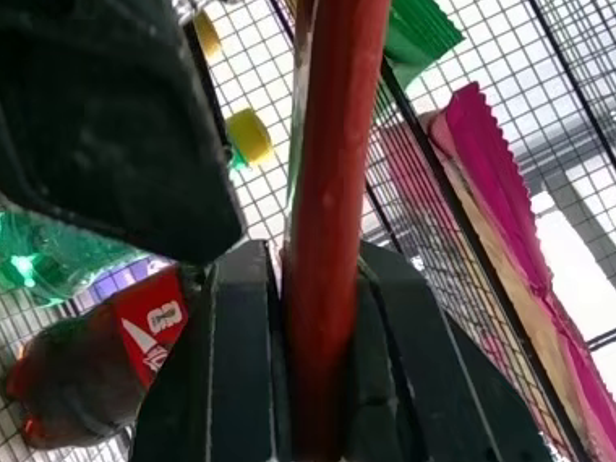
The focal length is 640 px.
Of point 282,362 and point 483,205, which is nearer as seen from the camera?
point 282,362

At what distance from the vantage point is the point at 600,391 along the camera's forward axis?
0.217 meters

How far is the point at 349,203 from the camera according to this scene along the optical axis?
0.222ft

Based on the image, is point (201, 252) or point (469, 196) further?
point (469, 196)

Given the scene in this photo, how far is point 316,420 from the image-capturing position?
74mm

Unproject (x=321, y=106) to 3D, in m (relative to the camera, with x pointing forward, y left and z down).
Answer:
(0.065, -0.001, -0.013)

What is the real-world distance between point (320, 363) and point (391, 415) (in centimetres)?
1.0

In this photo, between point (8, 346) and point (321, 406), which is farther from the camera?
point (8, 346)

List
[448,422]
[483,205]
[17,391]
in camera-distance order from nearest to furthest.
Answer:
1. [448,422]
2. [483,205]
3. [17,391]

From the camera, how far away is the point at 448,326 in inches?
2.97

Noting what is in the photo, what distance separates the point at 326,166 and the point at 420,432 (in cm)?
2.8

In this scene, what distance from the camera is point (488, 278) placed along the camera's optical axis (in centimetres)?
22.8

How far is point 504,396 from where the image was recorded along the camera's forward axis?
0.228 ft

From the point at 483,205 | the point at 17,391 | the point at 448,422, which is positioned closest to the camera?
the point at 448,422

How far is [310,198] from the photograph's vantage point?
6.7 cm

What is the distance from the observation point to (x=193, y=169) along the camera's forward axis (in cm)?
6.4

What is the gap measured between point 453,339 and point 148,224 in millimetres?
36

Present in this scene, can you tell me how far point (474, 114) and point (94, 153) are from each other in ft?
0.558

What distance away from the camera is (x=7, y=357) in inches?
11.83

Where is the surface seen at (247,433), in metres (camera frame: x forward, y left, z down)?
(0.062, 0.006, 0.019)

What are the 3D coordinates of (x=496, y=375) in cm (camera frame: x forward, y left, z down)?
(7.1, -2.0, 1.5)

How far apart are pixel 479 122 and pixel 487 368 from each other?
0.497 ft
